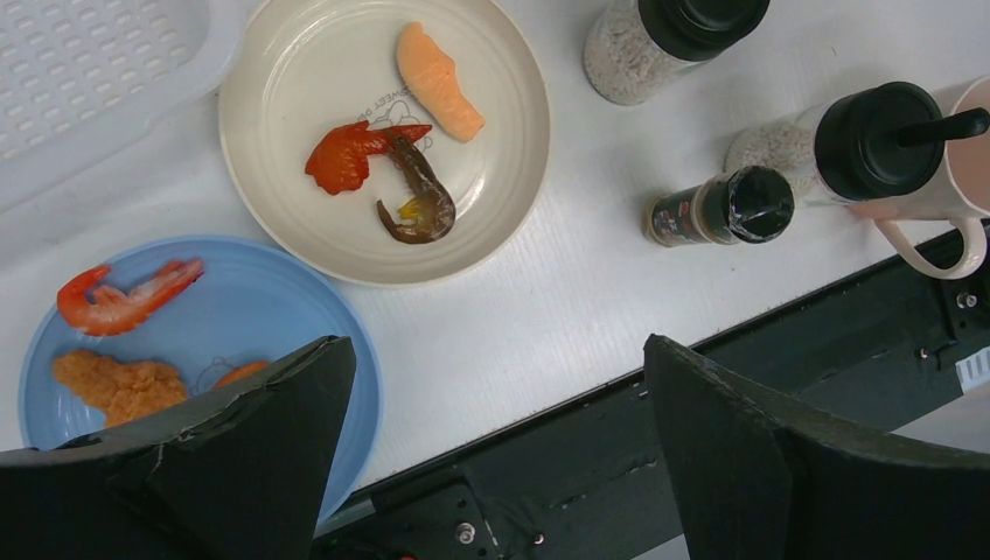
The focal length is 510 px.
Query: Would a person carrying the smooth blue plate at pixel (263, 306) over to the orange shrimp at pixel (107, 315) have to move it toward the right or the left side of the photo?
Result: left
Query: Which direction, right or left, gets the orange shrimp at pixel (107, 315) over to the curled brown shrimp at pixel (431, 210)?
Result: right
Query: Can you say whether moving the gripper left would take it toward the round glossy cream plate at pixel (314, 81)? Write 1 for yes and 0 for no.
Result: 1
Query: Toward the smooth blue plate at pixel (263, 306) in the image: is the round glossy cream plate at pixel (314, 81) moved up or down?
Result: down
